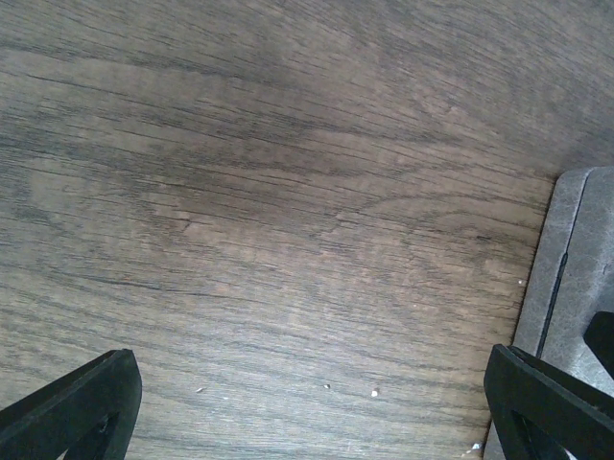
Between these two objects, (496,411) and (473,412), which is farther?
(473,412)

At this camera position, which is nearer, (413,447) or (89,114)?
(89,114)

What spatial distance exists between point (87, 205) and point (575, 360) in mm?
207

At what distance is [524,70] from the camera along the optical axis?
0.18 m

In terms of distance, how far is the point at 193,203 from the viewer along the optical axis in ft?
0.48

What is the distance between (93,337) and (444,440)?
17.0cm

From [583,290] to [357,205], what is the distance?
106 mm

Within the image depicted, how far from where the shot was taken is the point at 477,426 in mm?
192

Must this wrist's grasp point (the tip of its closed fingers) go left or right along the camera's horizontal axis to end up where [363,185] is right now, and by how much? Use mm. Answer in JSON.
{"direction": "right", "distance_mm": 22}

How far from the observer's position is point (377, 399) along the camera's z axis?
0.18m

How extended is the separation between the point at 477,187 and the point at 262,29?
4.64 inches

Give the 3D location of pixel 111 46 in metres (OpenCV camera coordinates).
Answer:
(-0.072, -0.067, 0.134)

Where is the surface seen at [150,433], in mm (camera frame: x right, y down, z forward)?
(-65, 81, 151)

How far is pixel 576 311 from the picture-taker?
0.538 ft

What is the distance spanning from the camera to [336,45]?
0.15 m

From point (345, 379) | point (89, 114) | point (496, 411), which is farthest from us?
point (345, 379)

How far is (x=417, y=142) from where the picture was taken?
16.7 cm

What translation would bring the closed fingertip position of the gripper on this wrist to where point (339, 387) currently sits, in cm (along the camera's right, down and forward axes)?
(1.2, 3.5, 7.5)

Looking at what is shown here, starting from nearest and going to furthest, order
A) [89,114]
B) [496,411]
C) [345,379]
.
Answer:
[496,411]
[89,114]
[345,379]

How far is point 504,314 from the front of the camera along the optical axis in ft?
0.62

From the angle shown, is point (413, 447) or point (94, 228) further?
point (413, 447)

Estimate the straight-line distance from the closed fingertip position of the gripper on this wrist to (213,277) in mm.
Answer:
71

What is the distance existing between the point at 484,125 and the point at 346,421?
5.99 inches

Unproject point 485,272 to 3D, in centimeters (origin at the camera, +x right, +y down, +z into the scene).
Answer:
(8.6, 1.9, 18.3)

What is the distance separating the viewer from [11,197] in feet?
0.43

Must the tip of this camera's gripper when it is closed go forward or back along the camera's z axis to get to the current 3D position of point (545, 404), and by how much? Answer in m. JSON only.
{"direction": "back", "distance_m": 0.024}

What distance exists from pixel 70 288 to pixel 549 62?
0.23 meters
